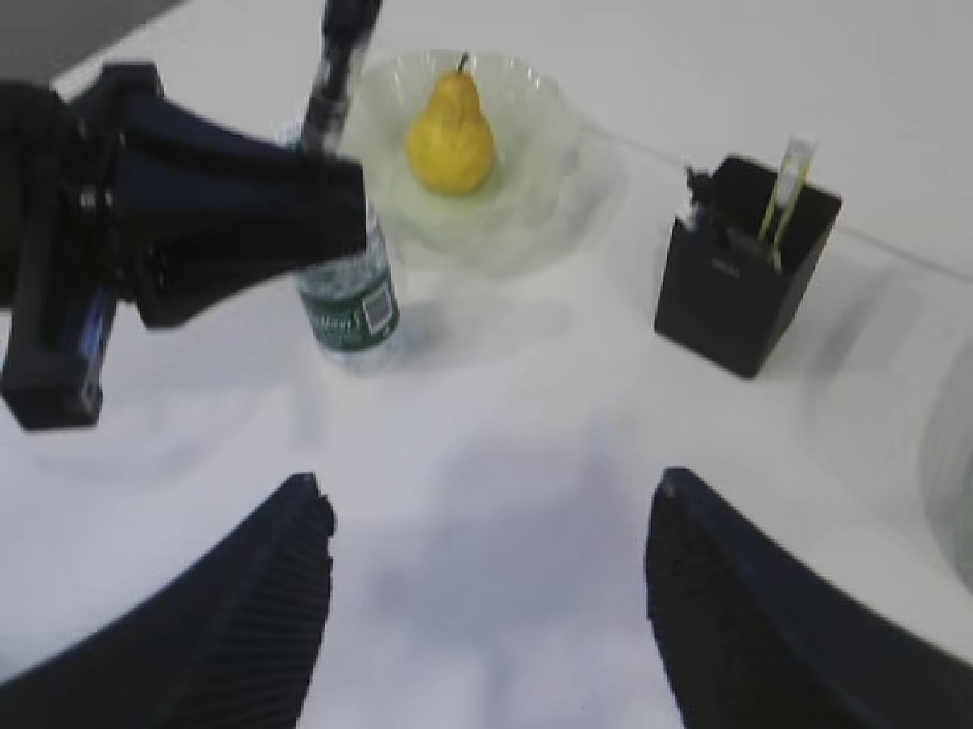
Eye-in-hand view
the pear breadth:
68 mm
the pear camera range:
582 mm
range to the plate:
624 mm
